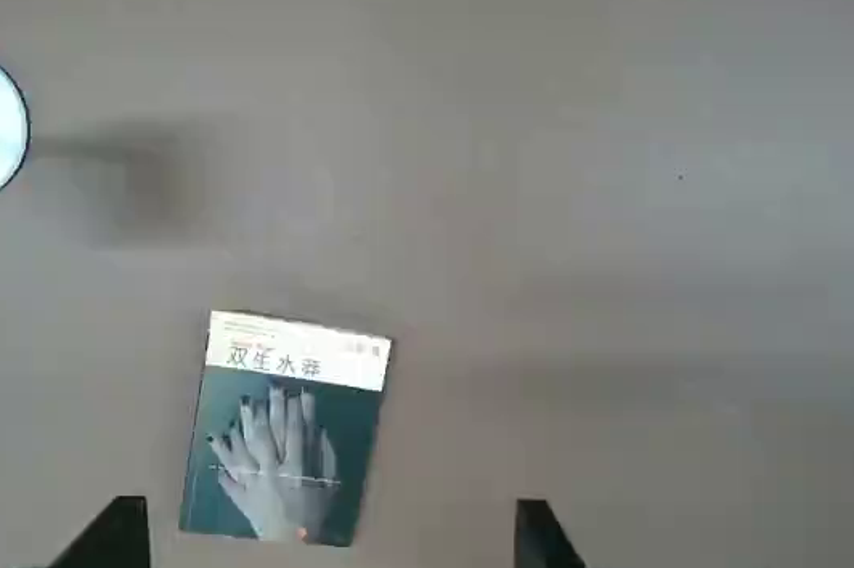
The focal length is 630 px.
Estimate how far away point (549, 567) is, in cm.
11.0
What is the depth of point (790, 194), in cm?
55.5
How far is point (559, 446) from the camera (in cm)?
59.2
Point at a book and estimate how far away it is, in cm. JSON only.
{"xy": [292, 389], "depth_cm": 57.5}
